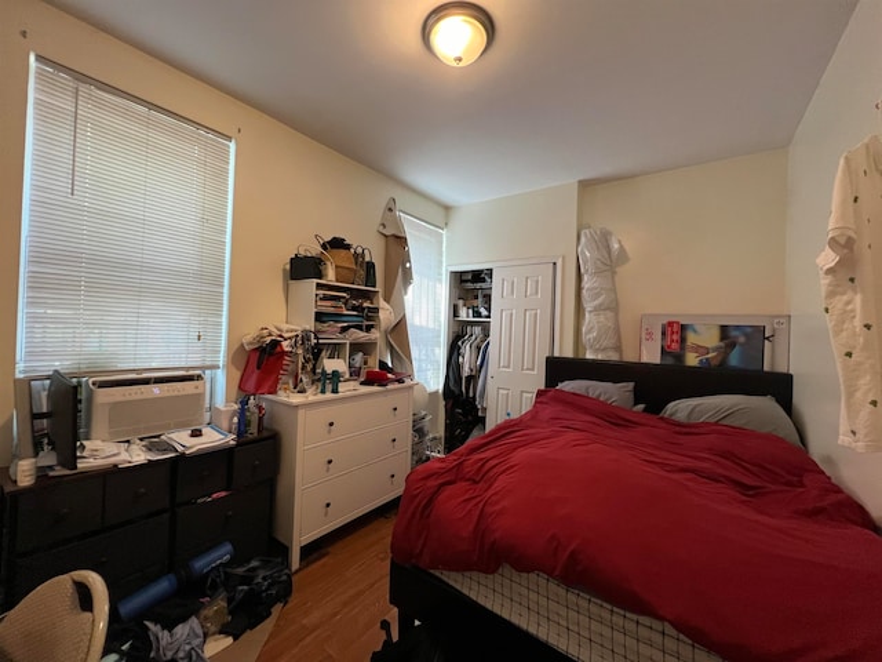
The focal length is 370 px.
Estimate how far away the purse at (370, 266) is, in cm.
286.1
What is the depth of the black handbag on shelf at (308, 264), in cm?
245.3
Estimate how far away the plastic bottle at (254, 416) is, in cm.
205.5
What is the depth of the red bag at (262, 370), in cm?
221.9
